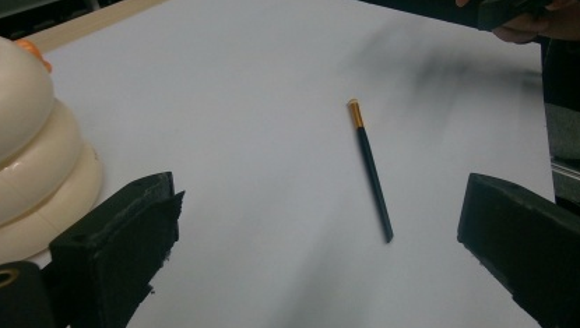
How far back from the lens is the point at (238, 106)?
=> Maybe 12 in.
How far from the point at (277, 217) is the point at (214, 151)?
=> About 3 in apart.
Tell which is farther away: the point at (48, 224) or the point at (544, 119).
=> the point at (544, 119)
what depth is the point at (249, 17) at
=> 17 in.
